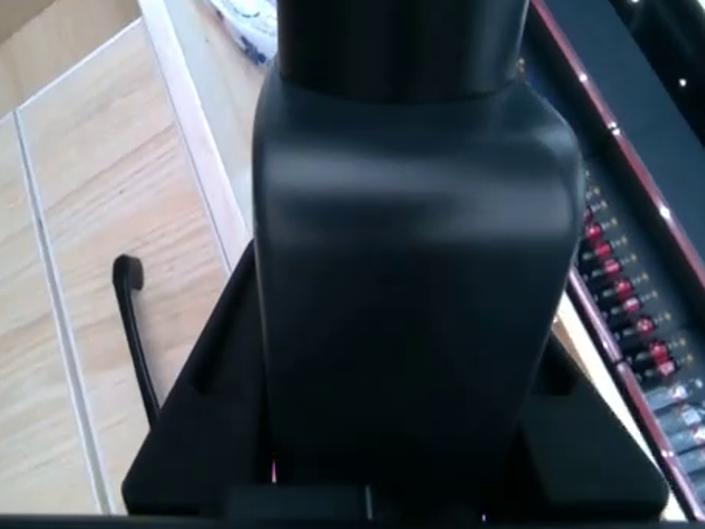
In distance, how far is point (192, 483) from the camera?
6.4 cm

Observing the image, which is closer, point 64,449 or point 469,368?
point 469,368

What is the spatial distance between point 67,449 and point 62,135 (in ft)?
0.718

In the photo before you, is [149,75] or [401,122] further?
[149,75]

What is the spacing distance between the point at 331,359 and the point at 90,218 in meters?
0.329

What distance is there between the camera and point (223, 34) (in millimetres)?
442

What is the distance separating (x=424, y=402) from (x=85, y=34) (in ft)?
4.325

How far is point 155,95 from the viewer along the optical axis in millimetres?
328

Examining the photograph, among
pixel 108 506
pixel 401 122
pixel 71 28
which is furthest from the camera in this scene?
pixel 71 28

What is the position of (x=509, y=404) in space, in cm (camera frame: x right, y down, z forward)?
(2.1, 1.9, 6.8)

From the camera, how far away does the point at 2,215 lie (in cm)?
37.2

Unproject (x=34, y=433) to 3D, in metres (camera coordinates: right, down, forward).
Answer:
(-0.214, 0.114, 0.331)

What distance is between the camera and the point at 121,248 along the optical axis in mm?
323

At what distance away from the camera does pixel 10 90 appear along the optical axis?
1132mm

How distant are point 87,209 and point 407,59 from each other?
1.117 feet

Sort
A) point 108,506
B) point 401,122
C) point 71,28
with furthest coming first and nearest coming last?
point 71,28
point 108,506
point 401,122

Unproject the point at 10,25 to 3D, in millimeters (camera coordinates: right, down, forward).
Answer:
(-750, -524, 1071)

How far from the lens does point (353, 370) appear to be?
6.4cm

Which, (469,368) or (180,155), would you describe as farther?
(180,155)

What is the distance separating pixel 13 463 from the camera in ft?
1.101

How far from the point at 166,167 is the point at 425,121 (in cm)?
29.5

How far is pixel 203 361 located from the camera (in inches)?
3.31

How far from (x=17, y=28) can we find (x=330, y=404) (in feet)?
4.496
